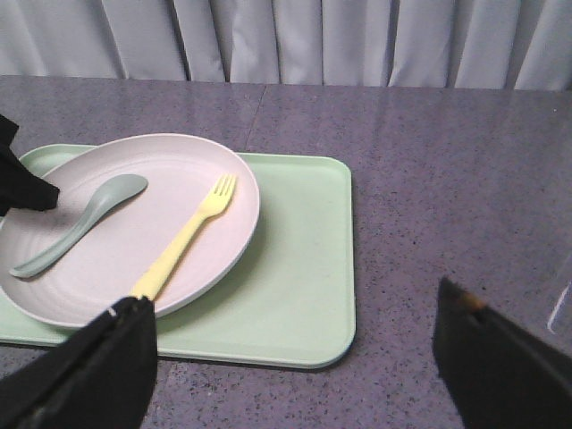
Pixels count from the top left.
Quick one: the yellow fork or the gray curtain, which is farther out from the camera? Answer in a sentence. Comparing the gray curtain with the yellow fork, the object at greater depth is the gray curtain.
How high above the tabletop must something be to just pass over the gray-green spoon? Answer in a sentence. The top of the gray-green spoon is 2.0cm above the tabletop.
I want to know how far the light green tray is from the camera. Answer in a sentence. The estimated depth of the light green tray from the camera is 35.5cm.
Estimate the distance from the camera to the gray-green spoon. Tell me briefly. The camera is separated from the gray-green spoon by 45.4cm.
